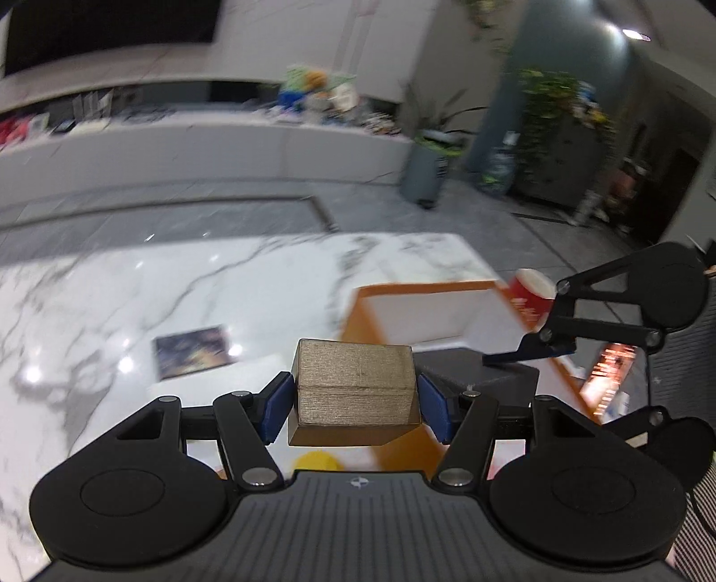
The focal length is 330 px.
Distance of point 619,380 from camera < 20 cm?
no

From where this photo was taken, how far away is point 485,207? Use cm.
Around 223.0 cm.

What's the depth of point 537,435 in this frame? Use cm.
It's 6.9 cm away.

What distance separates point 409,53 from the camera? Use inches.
It's 62.2 in away.

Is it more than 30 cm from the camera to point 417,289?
yes

